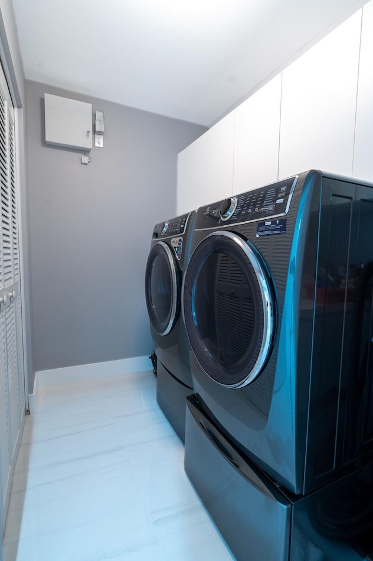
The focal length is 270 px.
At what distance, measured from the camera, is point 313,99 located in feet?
4.10

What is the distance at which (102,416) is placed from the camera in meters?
1.94

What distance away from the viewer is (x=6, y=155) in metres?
1.38

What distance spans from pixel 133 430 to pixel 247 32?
256cm

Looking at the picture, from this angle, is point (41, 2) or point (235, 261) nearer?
point (235, 261)

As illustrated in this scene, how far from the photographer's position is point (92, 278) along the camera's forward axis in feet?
8.02

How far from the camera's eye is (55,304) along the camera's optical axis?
7.62 feet

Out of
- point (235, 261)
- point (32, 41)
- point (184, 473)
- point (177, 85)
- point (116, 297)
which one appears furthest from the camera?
point (116, 297)

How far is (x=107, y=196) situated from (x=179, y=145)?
899 mm

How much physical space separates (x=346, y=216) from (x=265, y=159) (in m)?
0.89

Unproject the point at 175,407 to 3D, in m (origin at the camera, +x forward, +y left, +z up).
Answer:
(1.72, 0.07, -0.80)

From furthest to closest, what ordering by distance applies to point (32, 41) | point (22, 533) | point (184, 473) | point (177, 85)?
1. point (177, 85)
2. point (32, 41)
3. point (184, 473)
4. point (22, 533)

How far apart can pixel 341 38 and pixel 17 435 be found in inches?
97.0

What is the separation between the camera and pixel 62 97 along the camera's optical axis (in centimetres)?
213

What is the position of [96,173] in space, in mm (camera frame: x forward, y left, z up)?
(2386, 788, 935)

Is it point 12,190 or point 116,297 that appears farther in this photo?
point 116,297

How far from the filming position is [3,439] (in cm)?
115

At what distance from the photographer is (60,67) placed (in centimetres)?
196

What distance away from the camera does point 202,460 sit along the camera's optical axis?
1.22m

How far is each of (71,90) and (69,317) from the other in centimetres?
188

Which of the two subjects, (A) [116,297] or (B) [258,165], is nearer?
(B) [258,165]

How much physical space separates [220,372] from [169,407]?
952mm

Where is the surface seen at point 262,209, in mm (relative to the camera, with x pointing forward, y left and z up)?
(851, -237, 221)
